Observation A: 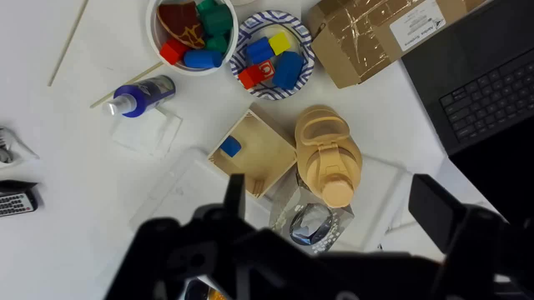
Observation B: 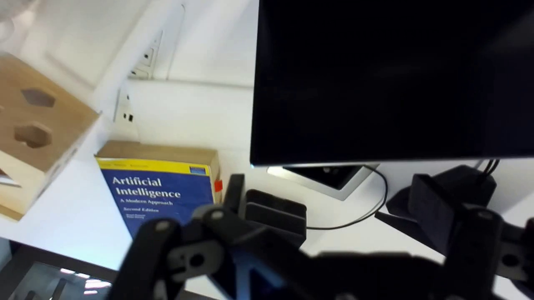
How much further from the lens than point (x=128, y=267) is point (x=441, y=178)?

39.5 centimetres

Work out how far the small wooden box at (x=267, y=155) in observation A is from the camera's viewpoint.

63.2 centimetres

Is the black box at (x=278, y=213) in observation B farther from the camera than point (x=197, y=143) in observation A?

no

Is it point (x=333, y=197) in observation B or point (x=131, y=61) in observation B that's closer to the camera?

point (x=131, y=61) in observation B

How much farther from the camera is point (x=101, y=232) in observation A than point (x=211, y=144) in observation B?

24.9 centimetres

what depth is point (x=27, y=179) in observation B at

36.5 centimetres

